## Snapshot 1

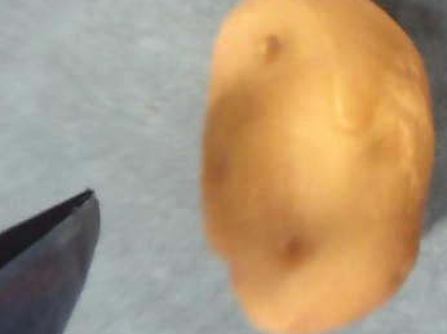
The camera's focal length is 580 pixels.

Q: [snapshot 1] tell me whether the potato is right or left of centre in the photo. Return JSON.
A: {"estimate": "right"}
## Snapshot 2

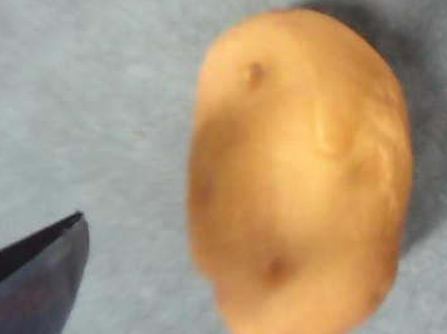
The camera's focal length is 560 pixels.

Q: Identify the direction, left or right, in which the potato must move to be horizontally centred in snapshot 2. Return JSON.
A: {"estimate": "left"}
